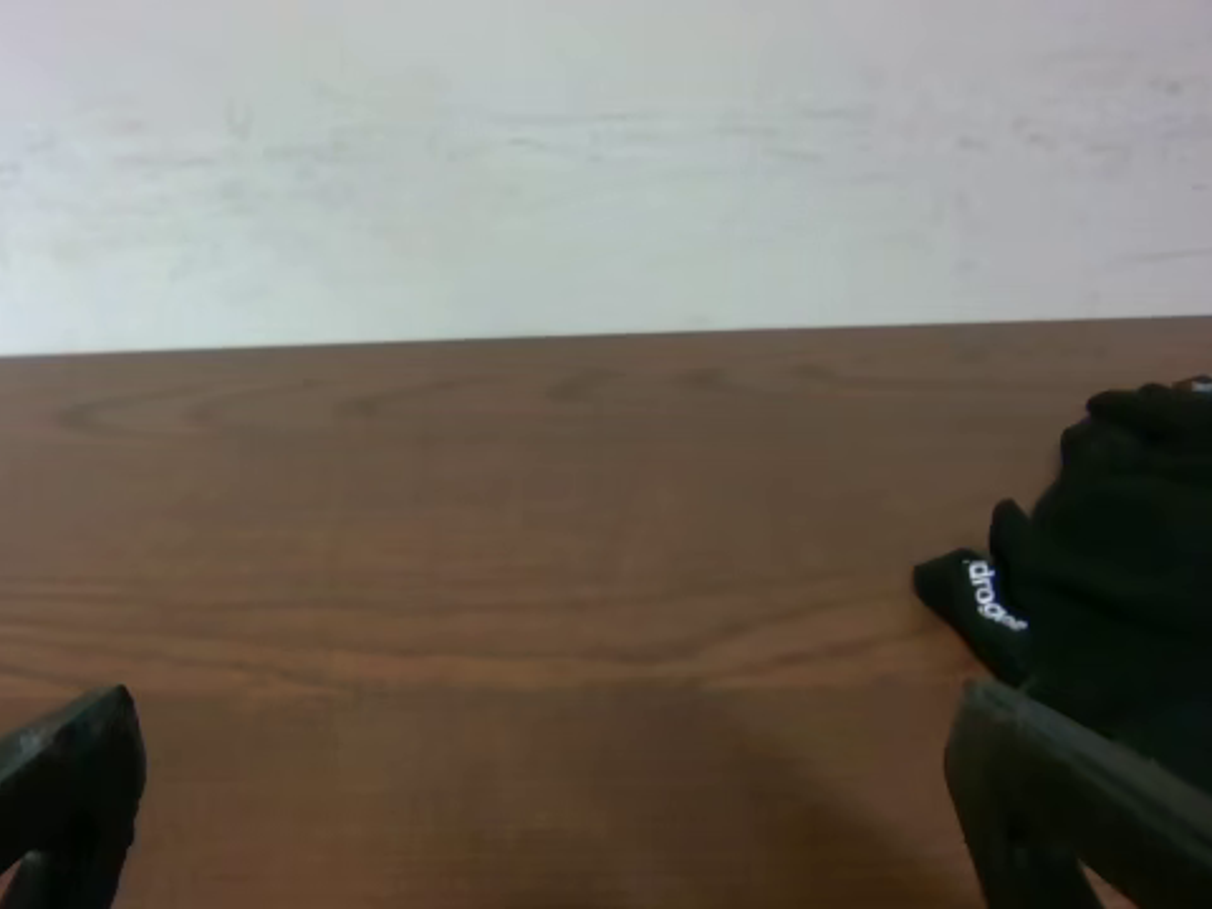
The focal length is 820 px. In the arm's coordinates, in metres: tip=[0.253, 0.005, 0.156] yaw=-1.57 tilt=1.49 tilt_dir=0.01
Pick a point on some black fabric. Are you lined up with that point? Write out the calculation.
Black fabric: pixel (1177, 559)
Going straight down, the gripper lands: below the picture
Gap right in the picture: about 0.230 m
Gap up in the picture: about 0.184 m
Picture right, in the arm's axes = (cos(yaw), sin(yaw)) = (cos(-1.57), sin(-1.57)) = (0.001, -1.000)
Picture up, in the arm's axes = (-sin(yaw), cos(yaw)) = (1.000, 0.001)
Move = gap right * picture right + gap up * picture up = 0.230 * (0.001, -1.000) + 0.184 * (1.000, 0.001) = (0.184, -0.230) m
Target = tip + move = (0.253, 0.005) + (0.184, -0.230) = (0.437, -0.225) m
Distance to move = sqrt(0.184^2 + (-0.230)^2) = 0.295 m
Lined up (within 0.02 m)? 0.295 >= 0.02, so no
